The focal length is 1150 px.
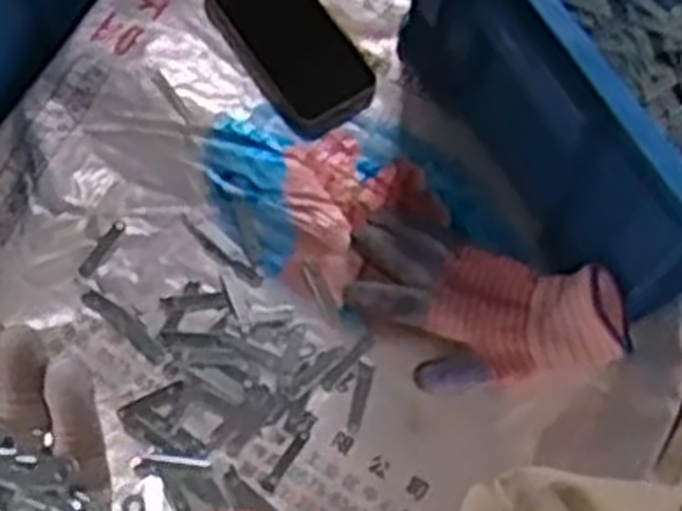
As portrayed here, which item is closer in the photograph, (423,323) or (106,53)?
(423,323)

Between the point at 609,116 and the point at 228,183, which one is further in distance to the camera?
the point at 228,183

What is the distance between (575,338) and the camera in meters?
0.784

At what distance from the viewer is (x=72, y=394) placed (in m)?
0.345

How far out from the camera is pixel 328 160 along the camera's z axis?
0.856m

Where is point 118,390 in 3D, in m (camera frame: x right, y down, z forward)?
(-0.154, 0.093, 0.787)

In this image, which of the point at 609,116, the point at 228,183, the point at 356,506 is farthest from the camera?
the point at 228,183

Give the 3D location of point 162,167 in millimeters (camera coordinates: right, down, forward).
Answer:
(-132, -65, 847)

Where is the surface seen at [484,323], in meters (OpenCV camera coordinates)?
(0.099, 0.047, 0.797)

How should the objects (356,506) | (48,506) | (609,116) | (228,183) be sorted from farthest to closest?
(228,183) → (356,506) → (609,116) → (48,506)

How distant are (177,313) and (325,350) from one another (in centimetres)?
10.8

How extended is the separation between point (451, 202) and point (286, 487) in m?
0.246

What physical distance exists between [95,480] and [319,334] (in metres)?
0.462

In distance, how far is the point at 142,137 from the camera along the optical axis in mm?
851

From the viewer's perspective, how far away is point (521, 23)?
68.0 cm

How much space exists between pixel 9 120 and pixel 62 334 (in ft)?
0.568

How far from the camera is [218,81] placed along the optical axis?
0.879 meters

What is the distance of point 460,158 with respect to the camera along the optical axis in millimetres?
869

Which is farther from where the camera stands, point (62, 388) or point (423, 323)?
point (423, 323)

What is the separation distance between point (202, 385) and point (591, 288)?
27.1 cm

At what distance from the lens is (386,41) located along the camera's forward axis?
35.54 inches

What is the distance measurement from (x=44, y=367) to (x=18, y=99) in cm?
55.6

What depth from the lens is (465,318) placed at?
79.7 cm
